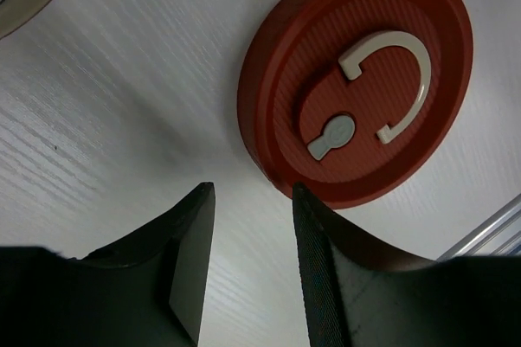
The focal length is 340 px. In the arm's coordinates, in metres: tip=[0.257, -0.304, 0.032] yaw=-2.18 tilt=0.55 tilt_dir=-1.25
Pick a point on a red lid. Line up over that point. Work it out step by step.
Red lid: pixel (356, 69)
Where the gripper would land: (238, 170)
Gap right in the image ≈ 0.048 m
Gap up in the image ≈ 0.050 m
Image right, in the arm's axes = (cos(yaw), sin(yaw)) = (cos(-2.18), sin(-2.18)) = (-0.572, -0.820)
Image up, in the arm's axes = (-sin(yaw), cos(yaw)) = (0.820, -0.572)
Move = gap right × image right + gap up × image up = 0.048 × (-0.572, -0.820) + 0.050 × (0.820, -0.572) = (0.014, -0.068) m
Goal = tip + move = (0.257, -0.304) + (0.014, -0.068) = (0.271, -0.372) m
Distance to move = √(0.014² + (-0.068)²) = 0.069 m
Lined up before the move (within 0.02 m)? 0.069 ≥ 0.02, so no
